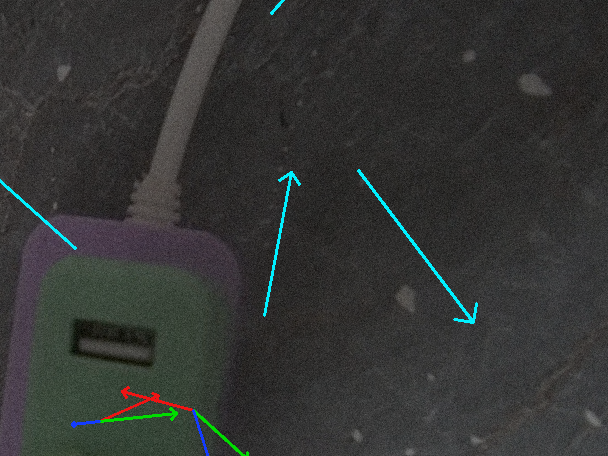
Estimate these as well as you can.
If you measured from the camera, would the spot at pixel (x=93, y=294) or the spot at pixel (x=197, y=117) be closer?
spot at pixel (x=93, y=294)
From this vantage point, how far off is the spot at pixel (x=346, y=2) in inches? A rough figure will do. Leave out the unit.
7
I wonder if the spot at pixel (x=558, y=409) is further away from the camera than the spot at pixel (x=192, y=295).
Yes
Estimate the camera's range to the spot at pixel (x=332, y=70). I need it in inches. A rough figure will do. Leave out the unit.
7
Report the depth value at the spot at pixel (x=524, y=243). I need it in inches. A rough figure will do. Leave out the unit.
7
